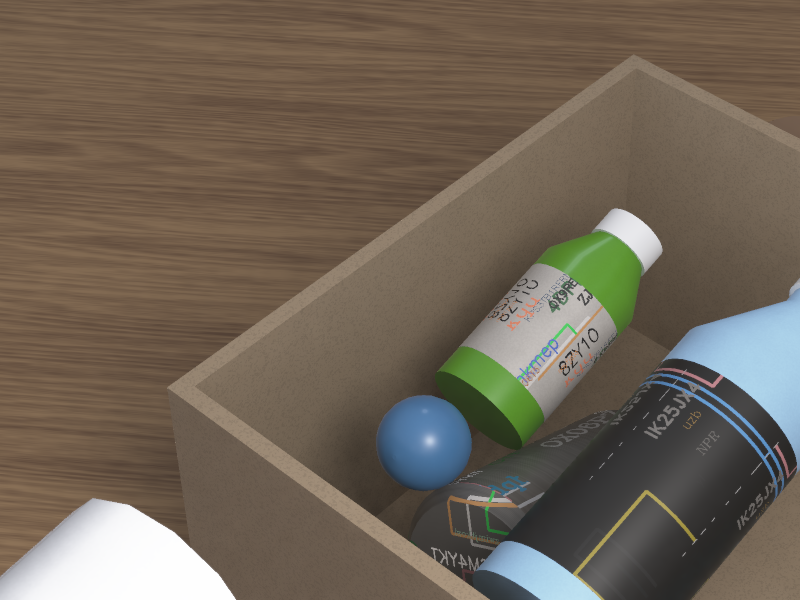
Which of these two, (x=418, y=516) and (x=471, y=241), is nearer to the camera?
(x=418, y=516)

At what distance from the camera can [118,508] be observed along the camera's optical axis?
0.448m

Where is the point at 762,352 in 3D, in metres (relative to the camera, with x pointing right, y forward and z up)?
(0.139, 0.756, -0.020)

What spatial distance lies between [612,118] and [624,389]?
15.2cm

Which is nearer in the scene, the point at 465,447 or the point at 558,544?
the point at 558,544

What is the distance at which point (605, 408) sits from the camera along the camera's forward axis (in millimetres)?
1006

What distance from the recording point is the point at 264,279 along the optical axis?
108.6 centimetres

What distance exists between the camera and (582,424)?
866mm

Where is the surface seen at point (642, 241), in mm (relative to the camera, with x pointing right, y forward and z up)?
(107, 865, 26)

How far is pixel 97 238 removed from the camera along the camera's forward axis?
3.653ft

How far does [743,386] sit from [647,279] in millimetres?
271

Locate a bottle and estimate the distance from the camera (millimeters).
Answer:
[549, 330], 838 millimeters

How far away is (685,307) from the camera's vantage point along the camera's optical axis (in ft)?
3.303

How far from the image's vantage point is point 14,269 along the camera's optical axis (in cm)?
109.6

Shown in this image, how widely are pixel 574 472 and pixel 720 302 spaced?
0.861ft

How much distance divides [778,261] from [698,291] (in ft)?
0.208

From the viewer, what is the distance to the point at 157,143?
1.174m

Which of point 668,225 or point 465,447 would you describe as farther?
point 668,225
